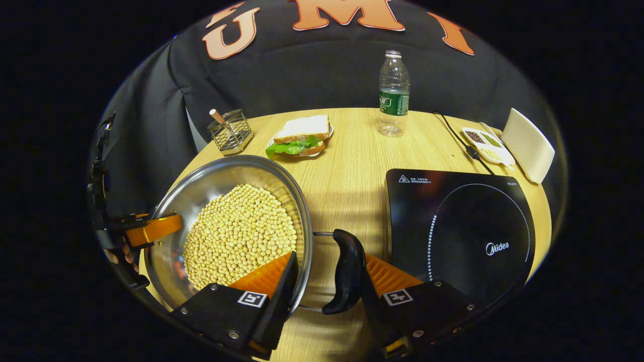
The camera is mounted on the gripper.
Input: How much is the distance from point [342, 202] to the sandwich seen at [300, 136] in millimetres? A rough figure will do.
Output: 156 millimeters
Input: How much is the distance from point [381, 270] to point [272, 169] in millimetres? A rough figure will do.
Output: 156 millimeters
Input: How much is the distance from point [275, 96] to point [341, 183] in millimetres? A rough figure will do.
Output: 457 millimeters
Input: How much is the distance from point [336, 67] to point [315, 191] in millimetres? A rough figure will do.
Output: 430 millimeters
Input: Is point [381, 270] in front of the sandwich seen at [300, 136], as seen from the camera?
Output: yes
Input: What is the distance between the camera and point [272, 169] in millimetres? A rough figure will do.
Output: 175 millimeters
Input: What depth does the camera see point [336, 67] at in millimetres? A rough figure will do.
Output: 357 millimeters
